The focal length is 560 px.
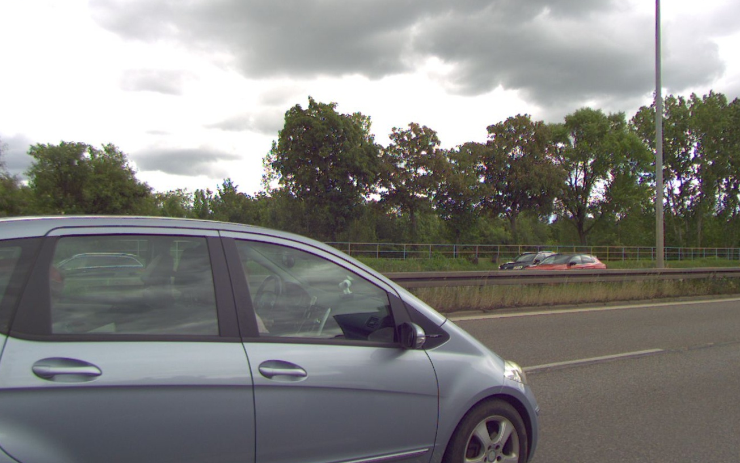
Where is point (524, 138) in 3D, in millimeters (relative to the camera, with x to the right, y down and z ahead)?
(11871, -6945, 44402)

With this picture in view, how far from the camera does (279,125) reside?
38834mm

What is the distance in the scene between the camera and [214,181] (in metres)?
38.1

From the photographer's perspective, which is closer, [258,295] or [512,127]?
[258,295]

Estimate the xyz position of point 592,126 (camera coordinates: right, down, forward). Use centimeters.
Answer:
(1904, -862, 4953)

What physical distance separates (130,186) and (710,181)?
2390 inches

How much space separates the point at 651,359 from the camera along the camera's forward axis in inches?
285

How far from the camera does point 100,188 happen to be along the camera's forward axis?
22233mm

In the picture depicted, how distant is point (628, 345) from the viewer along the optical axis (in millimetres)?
7981

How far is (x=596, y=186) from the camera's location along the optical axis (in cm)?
5311

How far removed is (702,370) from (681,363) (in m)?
0.38

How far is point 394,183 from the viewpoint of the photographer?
4099cm

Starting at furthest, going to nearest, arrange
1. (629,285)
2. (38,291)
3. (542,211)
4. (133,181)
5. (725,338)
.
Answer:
(542,211)
(133,181)
(629,285)
(725,338)
(38,291)

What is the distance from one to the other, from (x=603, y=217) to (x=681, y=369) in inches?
1877

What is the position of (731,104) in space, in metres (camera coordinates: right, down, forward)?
(37.79, -12.82, 61.64)

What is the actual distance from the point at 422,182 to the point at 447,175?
313cm

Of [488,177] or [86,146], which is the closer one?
[86,146]

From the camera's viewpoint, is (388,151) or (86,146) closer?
(86,146)

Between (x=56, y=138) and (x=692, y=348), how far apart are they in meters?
23.3

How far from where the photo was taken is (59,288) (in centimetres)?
227

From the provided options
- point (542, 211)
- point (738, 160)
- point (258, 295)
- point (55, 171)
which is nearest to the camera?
point (258, 295)

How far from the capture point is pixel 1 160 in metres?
28.1

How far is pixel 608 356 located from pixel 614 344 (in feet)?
2.93
